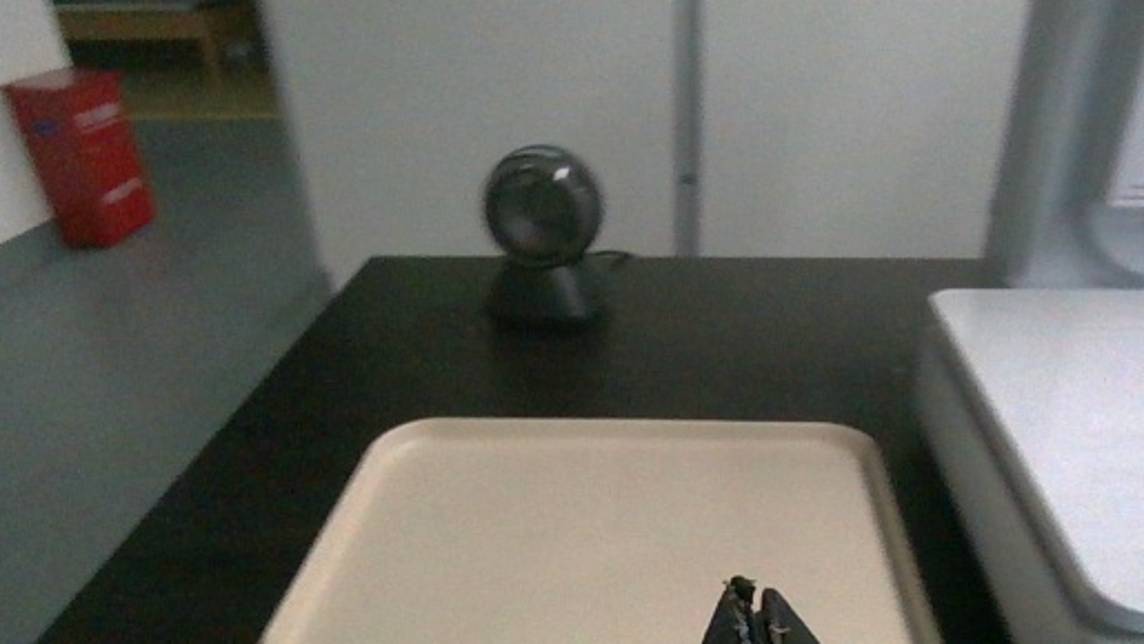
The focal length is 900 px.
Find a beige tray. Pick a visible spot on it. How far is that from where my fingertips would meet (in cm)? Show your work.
Where the fingertips would meet: pixel (744, 636), depth ≈ 10.0 cm
Beige tray: pixel (496, 558), depth ≈ 46.7 cm
Ahead = object depth - fingertip depth = 46.7 - 10.0 = 36.7 cm
Right of the fingertips ≈ -9.8 cm
Down from the fingertips ≈ 4.2 cm
Straight-line distance = sqrt(ahead^2 + right^2 + down^2) = sqrt(36.7^2 + (-9.8)^2 + 4.2^2) = 38.2 cm
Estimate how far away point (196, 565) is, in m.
0.463
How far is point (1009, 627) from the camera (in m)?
0.390
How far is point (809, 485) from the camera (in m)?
0.515
